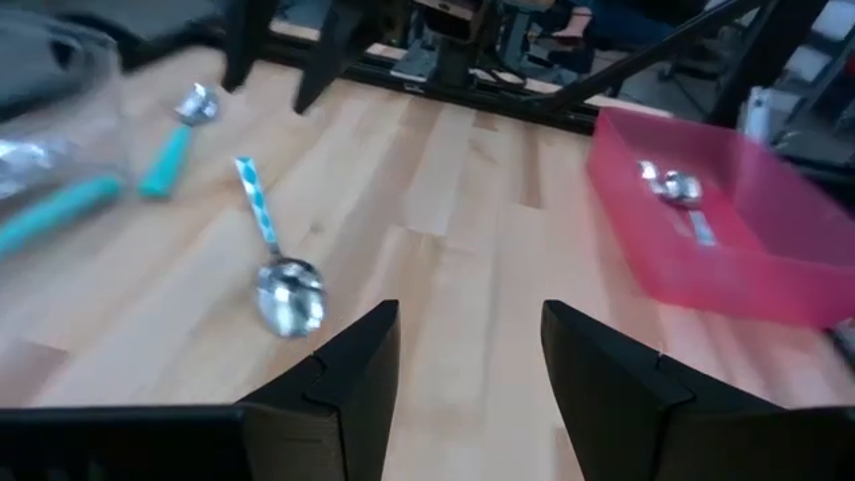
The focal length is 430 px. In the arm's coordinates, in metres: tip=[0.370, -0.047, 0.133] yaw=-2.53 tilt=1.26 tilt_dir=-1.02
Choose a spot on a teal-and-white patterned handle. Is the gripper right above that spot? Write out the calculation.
Teal-and-white patterned handle: at (245, 165)
Where the gripper would land: below the image
Offset right in the image ~ -0.152 m
Offset up in the image ~ 0.264 m
Image right, in the arm's axes = (cos(yaw), sin(yaw)) = (cos(-2.53), sin(-2.53)) = (-0.819, -0.574)
Image up, in the arm's axes = (-sin(yaw), cos(yaw)) = (0.574, -0.819)
Move = offset right * image right + offset up * image up = -0.152 * (-0.819, -0.574) + 0.264 * (0.574, -0.819) = (0.276, -0.129) m
Target = tip + move = (0.370, -0.047) + (0.276, -0.129) = (0.646, -0.176) m
Distance to move = sqrt(0.276**2 + (-0.129)**2) = 0.305 m
Lined up (within 0.02 m)? 0.305 >= 0.02, so no
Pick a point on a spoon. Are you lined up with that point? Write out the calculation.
Spoon: at (291, 294)
Where the gripper would land: below the image
Offset right in the image ~ -0.077 m
Offset up in the image ~ 0.122 m
Image right, in the arm's axes = (cos(yaw), sin(yaw)) = (cos(-2.53), sin(-2.53)) = (-0.819, -0.574)
Image up, in the arm's axes = (-sin(yaw), cos(yaw)) = (0.574, -0.819)
Move = offset right * image right + offset up * image up = -0.077 * (-0.819, -0.574) + 0.122 * (0.574, -0.819) = (0.133, -0.056) m
Target = tip + move = (0.370, -0.047) + (0.133, -0.056) = (0.503, -0.103) m
Distance to move = sqrt(0.133**2 + (-0.056)**2) = 0.144 m
Lined up (within 0.02 m)? 0.144 >= 0.02, so no
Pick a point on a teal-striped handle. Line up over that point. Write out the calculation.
Teal-striped handle: at (162, 175)
Where the gripper would land: below the image
Offset right in the image ~ -0.205 m
Offset up in the image ~ 0.230 m
Image right, in the arm's axes = (cos(yaw), sin(yaw)) = (cos(-2.53), sin(-2.53)) = (-0.819, -0.574)
Image up, in the arm's axes = (-sin(yaw), cos(yaw)) = (0.574, -0.819)
Move = offset right * image right + offset up * image up = -0.205 * (-0.819, -0.574) + 0.230 * (0.574, -0.819) = (0.300, -0.071) m
Target = tip + move = (0.370, -0.047) + (0.300, -0.071) = (0.670, -0.118) m
Distance to move = sqrt(0.300**2 + (-0.071)**2) = 0.308 m
Lined up to begin with (within 0.02 m)? 0.308 >= 0.02, so no
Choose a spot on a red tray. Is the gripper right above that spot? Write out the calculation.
Red tray: at (776, 273)
Where the gripper would land: below the image
Offset right in the image ~ 0.264 m
Offset up in the image ~ 0.162 m
Image right, in the arm's axes = (cos(yaw), sin(yaw)) = (cos(-2.53), sin(-2.53)) = (-0.819, -0.574)
Image up, in the arm's axes = (-sin(yaw), cos(yaw)) = (0.574, -0.819)
Move = offset right * image right + offset up * image up = 0.264 * (-0.819, -0.574) + 0.162 * (0.574, -0.819) = (-0.123, -0.284) m
Target = tip + move = (0.370, -0.047) + (-0.123, -0.284) = (0.247, -0.331) m
Distance to move = sqrt((-0.123)**2 + (-0.284)**2) = 0.309 m
Lined up (within 0.02 m)? 0.309 >= 0.02, so no
